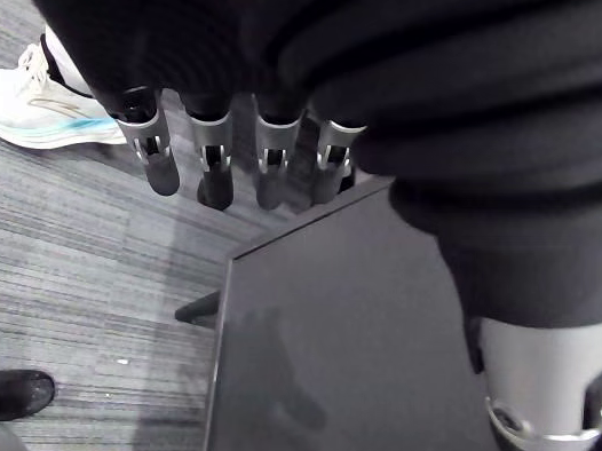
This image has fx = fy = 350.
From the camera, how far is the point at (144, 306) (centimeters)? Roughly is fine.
59 cm

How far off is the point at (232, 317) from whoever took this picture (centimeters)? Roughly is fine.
41 cm

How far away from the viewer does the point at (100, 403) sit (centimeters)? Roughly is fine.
51 cm

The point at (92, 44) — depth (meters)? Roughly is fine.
0.07 m

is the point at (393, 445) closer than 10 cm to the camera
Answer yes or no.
no

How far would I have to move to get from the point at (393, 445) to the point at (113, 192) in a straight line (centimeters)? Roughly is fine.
59 cm

